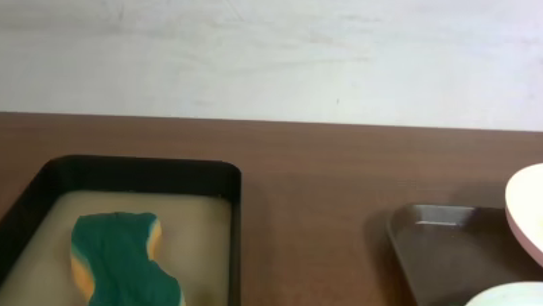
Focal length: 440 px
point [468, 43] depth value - 23.7 inches
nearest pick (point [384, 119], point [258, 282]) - point [258, 282]
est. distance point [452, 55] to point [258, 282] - 16.8 inches
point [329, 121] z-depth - 25.1 inches
